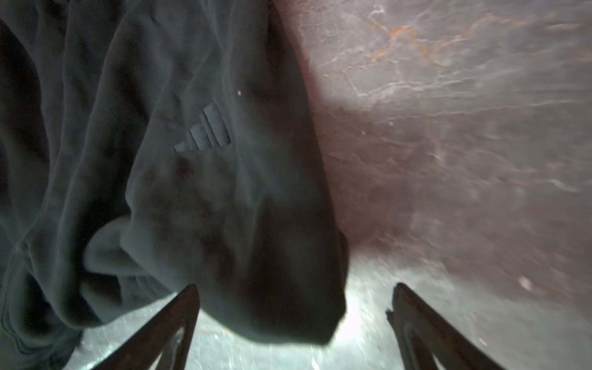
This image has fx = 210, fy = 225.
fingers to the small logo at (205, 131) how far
12.4 centimeters
